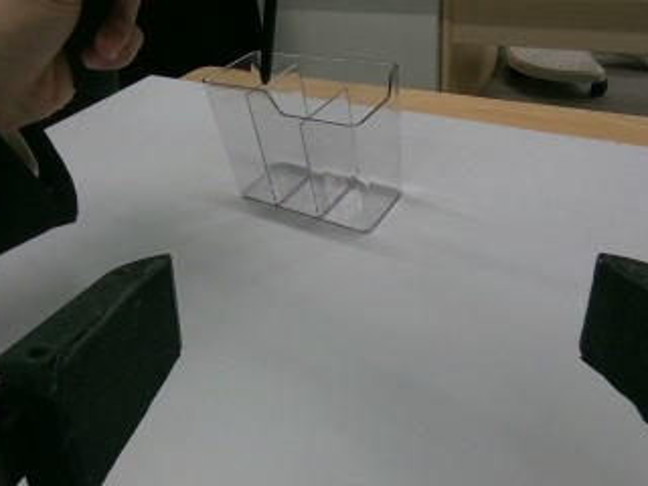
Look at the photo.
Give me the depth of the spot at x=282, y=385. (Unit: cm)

That's 23.4 centimeters.

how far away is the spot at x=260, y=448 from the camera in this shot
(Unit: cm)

The depth is 21.0 centimeters.

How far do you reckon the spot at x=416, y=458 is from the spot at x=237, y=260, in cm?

Best guess: 17.9 centimeters.

